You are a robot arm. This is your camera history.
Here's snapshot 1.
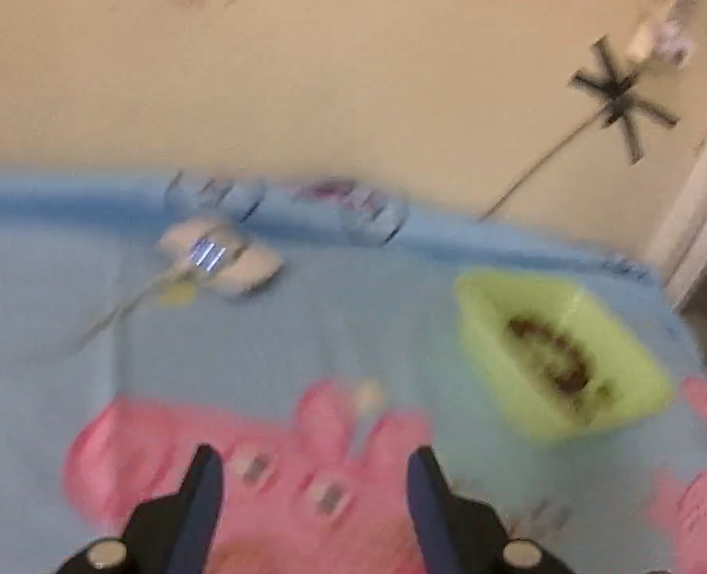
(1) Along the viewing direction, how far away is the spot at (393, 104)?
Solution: Approximately 18.2 in.
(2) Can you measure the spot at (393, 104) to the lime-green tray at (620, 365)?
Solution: They're about 12.9 in apart.
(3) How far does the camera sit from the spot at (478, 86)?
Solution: Maybe 18.7 in.
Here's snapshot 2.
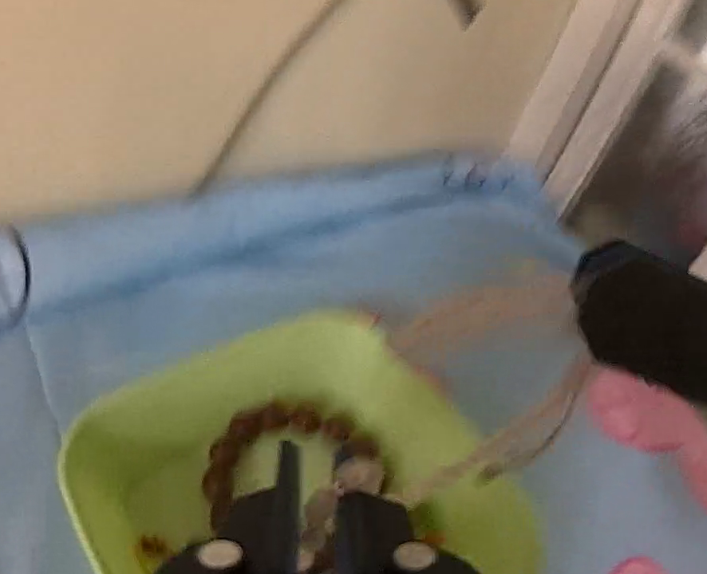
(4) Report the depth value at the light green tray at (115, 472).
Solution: Maybe 7.6 in.
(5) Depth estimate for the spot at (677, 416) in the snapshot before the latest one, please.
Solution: It's roughly 17.1 in from the lens.
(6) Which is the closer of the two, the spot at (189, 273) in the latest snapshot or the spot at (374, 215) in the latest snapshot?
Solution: The spot at (189, 273) in the latest snapshot.
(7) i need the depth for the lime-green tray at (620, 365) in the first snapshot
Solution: Close to 16.2 in.
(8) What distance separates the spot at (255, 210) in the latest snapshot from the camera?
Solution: Looks like 13.1 in.
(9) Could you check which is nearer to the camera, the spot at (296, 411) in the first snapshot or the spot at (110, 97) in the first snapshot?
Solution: The spot at (296, 411) in the first snapshot is in front.
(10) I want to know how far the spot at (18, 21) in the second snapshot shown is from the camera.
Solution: 7.0 in from the camera.
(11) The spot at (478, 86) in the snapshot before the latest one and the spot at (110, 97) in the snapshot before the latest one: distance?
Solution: The distance is about 14.0 in.
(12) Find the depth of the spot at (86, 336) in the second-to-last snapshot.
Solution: 11.3 in.
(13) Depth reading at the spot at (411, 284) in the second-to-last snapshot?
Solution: It's roughly 18.0 in from the lens.
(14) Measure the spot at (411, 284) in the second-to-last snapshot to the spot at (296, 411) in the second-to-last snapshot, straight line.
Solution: Roughly 8.0 in.
